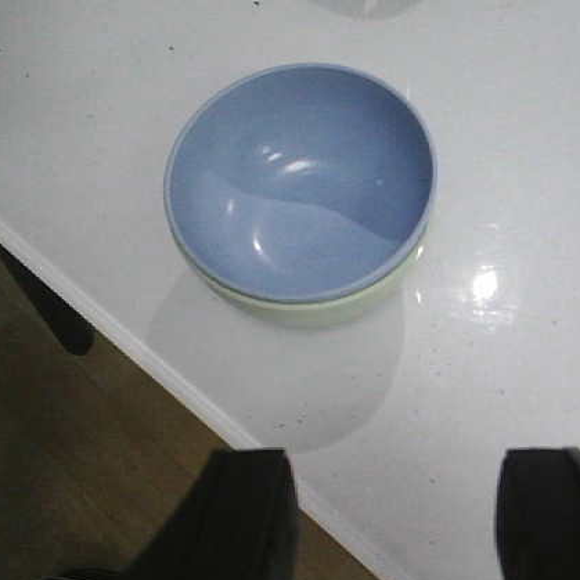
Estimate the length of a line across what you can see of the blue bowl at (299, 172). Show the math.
Actual size ≈ 13.1 cm
Edge pixels: (167, 177), (432, 190)
Apparent size = √((432 − 167)² + (190 − 177)²) = 265 px
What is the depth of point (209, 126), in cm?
35.5
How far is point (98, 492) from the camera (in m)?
1.124
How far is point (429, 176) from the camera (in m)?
0.333
